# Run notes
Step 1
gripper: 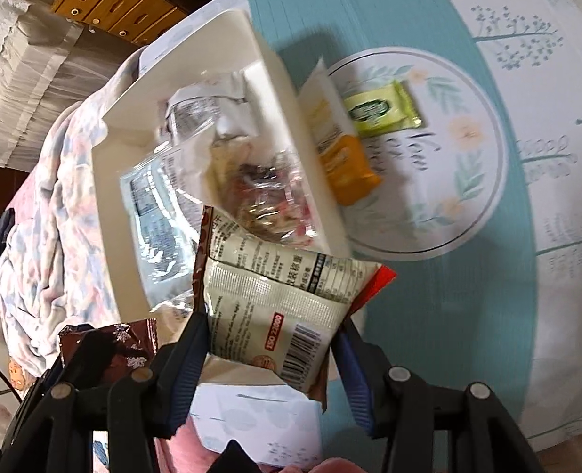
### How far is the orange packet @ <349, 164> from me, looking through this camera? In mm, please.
216 mm.

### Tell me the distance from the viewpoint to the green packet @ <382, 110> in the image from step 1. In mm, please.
222 mm.

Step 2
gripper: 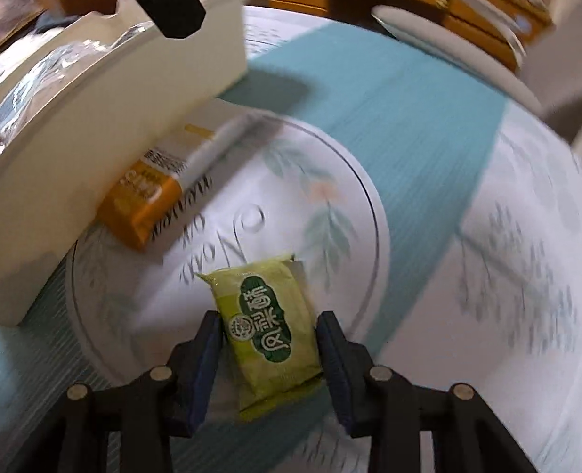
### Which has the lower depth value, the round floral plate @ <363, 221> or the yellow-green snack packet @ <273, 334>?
The yellow-green snack packet.

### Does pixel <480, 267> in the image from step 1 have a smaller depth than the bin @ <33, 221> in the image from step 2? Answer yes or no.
No.

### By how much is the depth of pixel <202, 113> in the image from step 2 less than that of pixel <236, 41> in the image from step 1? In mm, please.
49 mm.

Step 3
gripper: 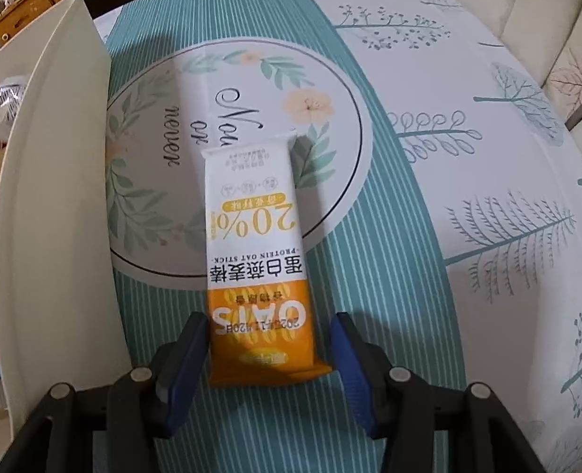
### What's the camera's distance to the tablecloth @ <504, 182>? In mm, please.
151 mm.

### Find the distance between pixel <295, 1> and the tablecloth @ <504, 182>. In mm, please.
247 mm.

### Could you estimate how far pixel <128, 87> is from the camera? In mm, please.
185 mm.

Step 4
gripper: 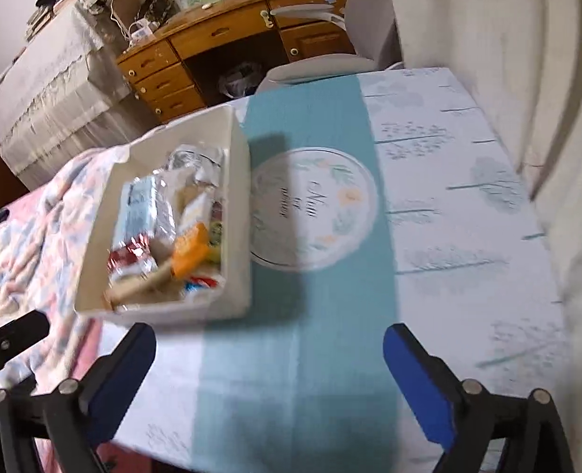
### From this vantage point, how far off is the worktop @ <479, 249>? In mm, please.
291 mm.

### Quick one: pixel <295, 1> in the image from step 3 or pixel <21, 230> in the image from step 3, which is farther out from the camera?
Pixel <295, 1> in the image from step 3.

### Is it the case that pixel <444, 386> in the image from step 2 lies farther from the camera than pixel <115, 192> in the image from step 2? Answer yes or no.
No.

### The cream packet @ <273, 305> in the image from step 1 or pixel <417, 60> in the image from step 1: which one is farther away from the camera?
Pixel <417, 60> in the image from step 1.

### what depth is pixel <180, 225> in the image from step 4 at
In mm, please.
334 mm.

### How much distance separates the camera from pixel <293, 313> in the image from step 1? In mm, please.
107 mm.

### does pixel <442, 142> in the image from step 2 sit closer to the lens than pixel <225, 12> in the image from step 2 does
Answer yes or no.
No.

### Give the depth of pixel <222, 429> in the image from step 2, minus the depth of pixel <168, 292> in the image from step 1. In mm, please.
-137 mm.

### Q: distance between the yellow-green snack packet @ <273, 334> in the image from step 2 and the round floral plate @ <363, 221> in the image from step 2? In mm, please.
82 mm.

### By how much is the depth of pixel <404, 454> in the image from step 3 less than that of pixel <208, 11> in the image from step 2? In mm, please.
94 mm.

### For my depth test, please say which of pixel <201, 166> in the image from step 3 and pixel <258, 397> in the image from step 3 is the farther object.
Pixel <201, 166> in the image from step 3.

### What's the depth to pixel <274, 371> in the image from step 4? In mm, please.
289 mm.

